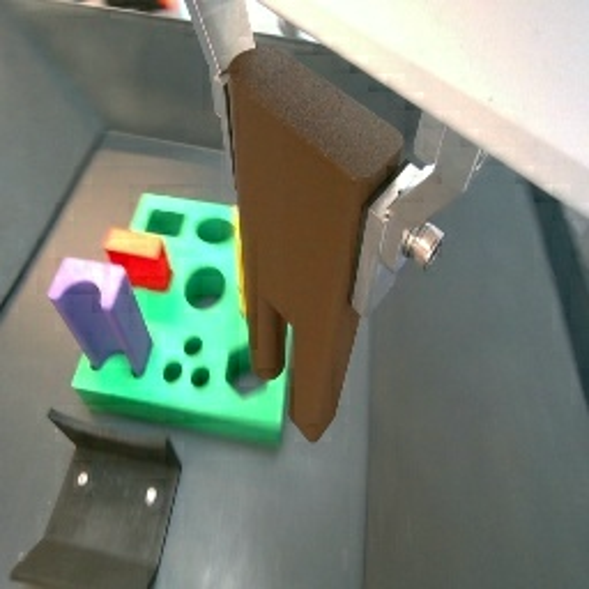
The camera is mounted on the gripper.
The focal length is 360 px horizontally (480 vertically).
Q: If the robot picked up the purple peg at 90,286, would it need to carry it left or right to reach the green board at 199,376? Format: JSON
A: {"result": "right"}
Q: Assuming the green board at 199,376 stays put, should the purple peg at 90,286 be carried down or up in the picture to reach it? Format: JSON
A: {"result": "down"}
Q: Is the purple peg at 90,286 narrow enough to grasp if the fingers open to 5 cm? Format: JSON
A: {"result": false}
